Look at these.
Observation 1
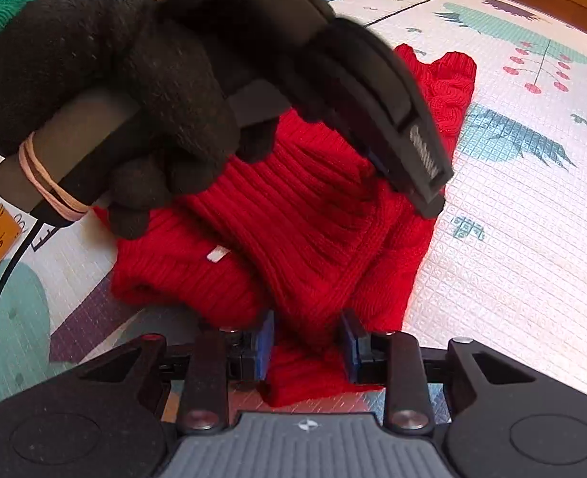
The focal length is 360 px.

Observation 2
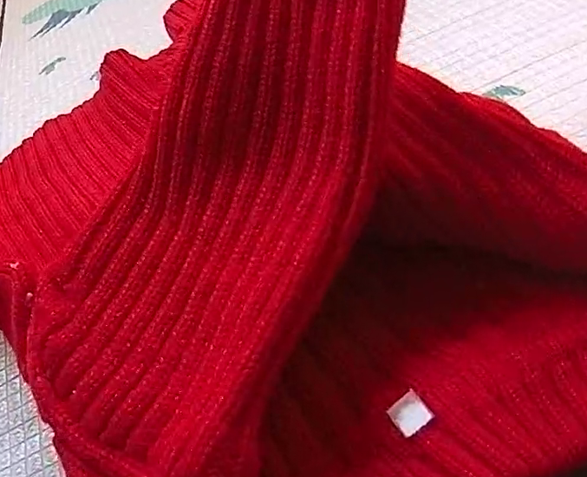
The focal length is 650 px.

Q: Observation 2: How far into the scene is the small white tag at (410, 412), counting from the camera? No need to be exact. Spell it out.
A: One hundred fifty-three millimetres.
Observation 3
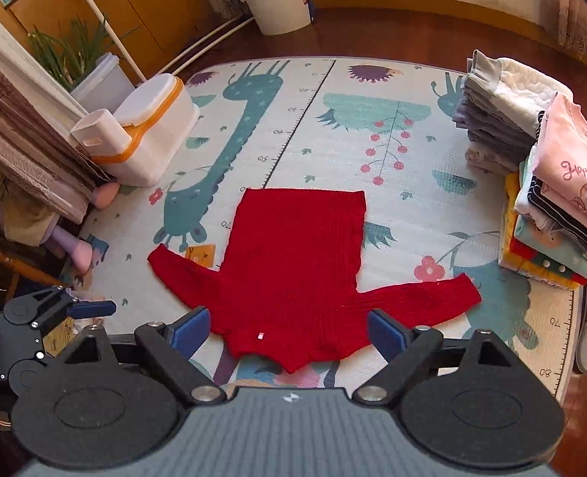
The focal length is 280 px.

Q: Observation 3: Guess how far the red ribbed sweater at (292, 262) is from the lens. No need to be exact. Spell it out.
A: Five hundred fifty-two millimetres.
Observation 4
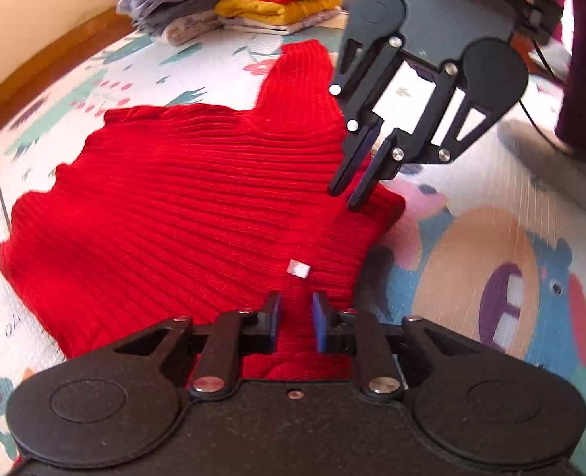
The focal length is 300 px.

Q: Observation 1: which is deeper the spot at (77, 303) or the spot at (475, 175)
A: The spot at (475, 175).
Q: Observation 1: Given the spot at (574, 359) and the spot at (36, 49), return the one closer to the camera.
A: The spot at (36, 49).
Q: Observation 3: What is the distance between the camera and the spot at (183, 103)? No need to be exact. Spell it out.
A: Eight hundred thirty-five millimetres.
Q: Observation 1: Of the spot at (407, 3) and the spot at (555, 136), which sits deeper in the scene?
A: The spot at (407, 3).
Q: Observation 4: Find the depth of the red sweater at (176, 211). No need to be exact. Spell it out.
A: Two hundred twenty-two millimetres.
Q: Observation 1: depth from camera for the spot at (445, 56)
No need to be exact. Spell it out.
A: Three hundred twenty-three millimetres.
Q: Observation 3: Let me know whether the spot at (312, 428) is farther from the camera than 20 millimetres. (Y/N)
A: Y.
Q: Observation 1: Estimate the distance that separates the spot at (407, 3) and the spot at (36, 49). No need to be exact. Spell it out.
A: Six hundred seventy millimetres.
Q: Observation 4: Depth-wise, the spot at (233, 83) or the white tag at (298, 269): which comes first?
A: The white tag at (298, 269).
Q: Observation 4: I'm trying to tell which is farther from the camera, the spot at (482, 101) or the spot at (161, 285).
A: The spot at (161, 285).
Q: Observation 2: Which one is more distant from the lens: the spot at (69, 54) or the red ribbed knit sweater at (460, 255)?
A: The spot at (69, 54).
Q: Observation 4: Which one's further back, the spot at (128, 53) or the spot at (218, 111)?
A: The spot at (128, 53).
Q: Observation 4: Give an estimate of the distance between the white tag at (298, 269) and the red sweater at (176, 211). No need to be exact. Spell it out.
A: One hundred thirteen millimetres.
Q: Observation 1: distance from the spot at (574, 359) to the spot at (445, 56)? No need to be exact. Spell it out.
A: Three hundred eighteen millimetres.
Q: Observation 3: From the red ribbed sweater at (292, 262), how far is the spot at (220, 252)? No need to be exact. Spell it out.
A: One hundred eighty millimetres.
